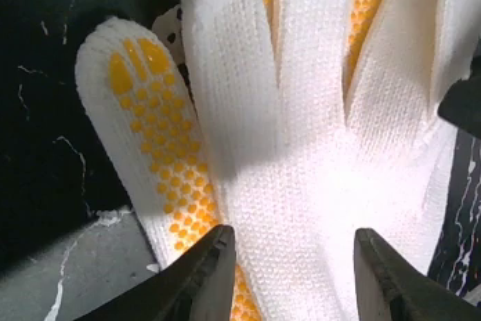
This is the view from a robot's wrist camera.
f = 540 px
Measure how far the white knit glove seen at x=308, y=166 is from the gripper's fingertips. Use inches. Reply in plain English. -> From the end effector fingertips to the white knit glove seen at x=308, y=166 it is 1.3 inches.
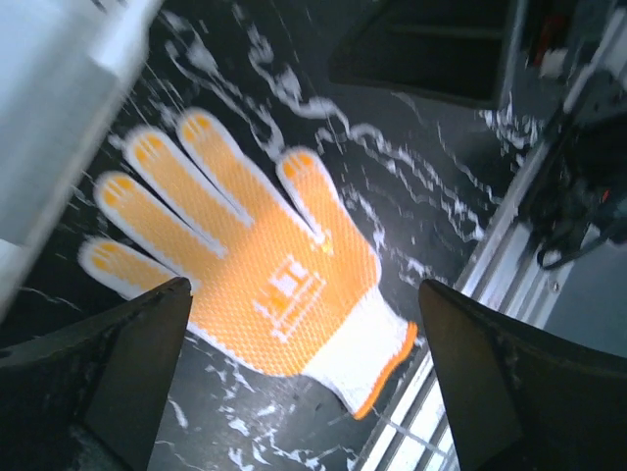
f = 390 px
Measure how far the orange-palmed glove seen at x=288, y=301 is from the gripper's fingertips. Use inches. Reply in plain English. -> From the end effector fingertips to the orange-palmed glove seen at x=288, y=301 it is 4.2 inches.
